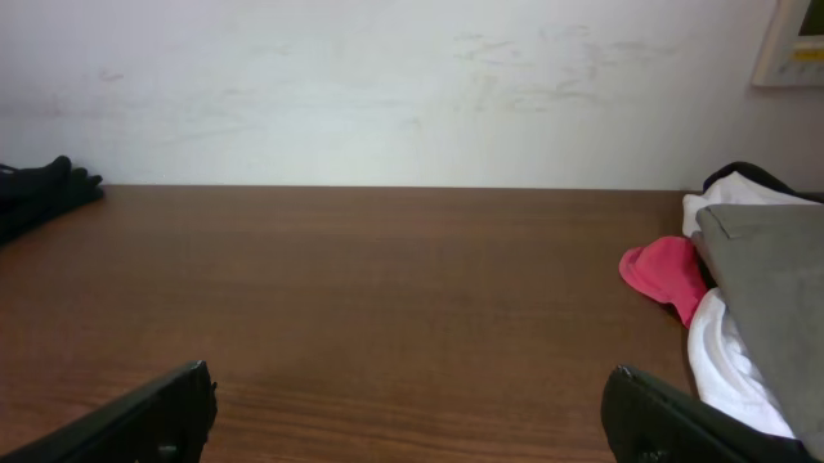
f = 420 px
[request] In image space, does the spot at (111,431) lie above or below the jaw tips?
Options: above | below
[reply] below
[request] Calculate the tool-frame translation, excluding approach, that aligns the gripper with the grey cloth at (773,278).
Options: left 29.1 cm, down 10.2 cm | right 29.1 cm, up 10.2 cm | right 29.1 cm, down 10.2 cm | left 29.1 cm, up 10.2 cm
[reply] right 29.1 cm, down 10.2 cm
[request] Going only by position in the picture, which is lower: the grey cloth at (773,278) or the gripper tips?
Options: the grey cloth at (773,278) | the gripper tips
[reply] the gripper tips
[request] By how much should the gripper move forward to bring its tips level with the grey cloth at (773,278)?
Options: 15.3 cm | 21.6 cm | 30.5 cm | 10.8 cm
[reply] 21.6 cm
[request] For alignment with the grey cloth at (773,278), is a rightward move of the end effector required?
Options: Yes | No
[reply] Yes
